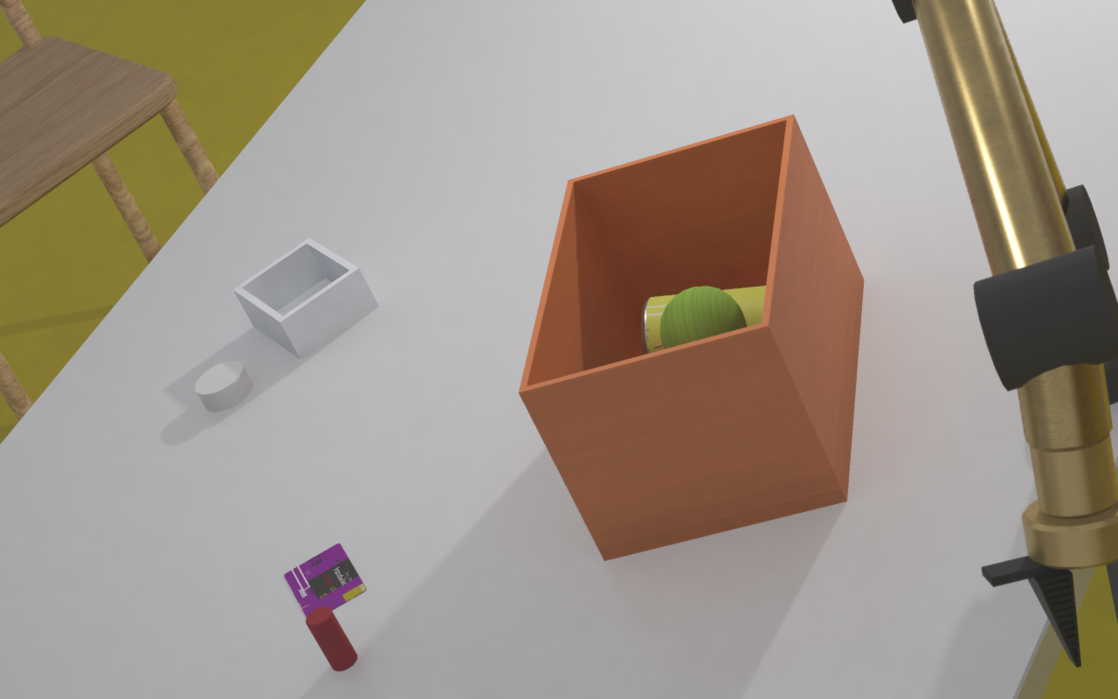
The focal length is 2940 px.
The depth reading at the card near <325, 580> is 243 cm.
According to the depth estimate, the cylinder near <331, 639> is 230 cm from the camera.
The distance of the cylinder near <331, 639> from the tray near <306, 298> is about 61 cm.
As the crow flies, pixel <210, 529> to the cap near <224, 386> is 20 cm.
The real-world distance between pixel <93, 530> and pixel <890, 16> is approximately 90 cm.
